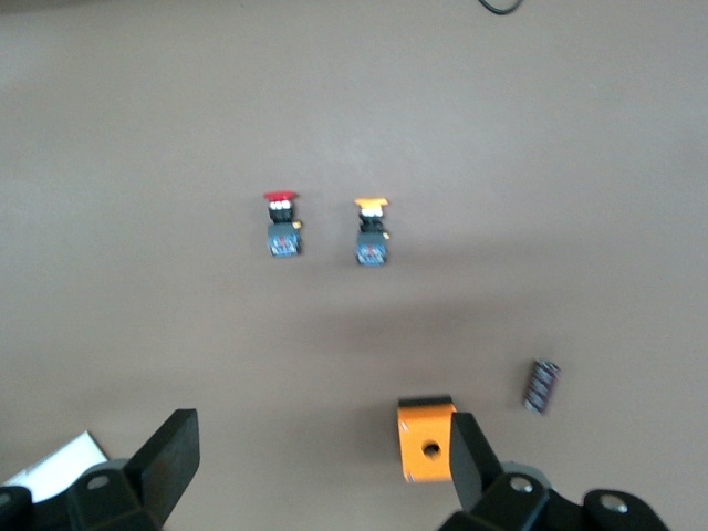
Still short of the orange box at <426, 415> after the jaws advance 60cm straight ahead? No.
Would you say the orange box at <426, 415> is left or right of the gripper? Right.
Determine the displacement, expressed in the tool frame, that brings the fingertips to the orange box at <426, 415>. 9.9cm right, 16.2cm down, 34.2cm forward.
